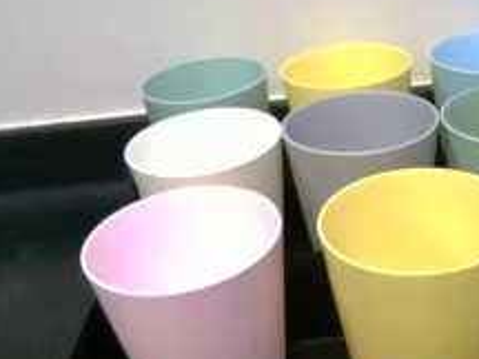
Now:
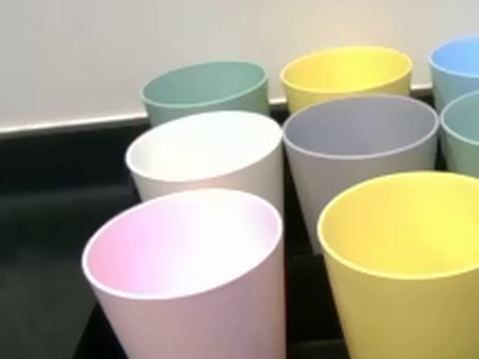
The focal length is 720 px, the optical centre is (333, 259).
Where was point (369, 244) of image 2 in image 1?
[369, 241]
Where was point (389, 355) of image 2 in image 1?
[389, 352]
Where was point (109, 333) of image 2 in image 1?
[108, 330]
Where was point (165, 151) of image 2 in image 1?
[163, 148]
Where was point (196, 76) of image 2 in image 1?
[195, 73]
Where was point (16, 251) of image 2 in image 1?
[15, 248]
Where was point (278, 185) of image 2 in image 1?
[277, 181]
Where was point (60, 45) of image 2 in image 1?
[59, 42]
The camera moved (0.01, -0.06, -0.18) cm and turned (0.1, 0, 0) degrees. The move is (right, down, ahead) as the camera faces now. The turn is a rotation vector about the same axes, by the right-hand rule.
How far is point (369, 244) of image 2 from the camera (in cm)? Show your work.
Same point in image 1: (369, 241)
Lens distortion: small
Without the rotation = (369, 241) rotated by (-0.1, 0, 0) degrees = (369, 242)
Parallax in y = 242 - 244 = -2 px, too small to triangulate
Estimated depth ≈ 36.1 cm
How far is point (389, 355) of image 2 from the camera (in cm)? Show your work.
Same point in image 1: (389, 352)
Lens distortion: small
Without the rotation = (389, 352) rotated by (-0.1, 0, 0) degrees = (389, 353)
Parallax in y = 353 - 355 = -2 px, too small to triangulate
Estimated depth ≈ 31.5 cm
